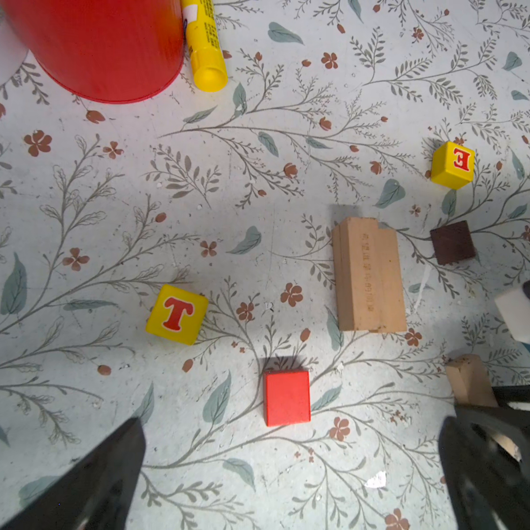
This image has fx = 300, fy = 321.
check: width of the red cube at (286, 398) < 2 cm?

no

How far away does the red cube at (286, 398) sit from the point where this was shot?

19.6 cm

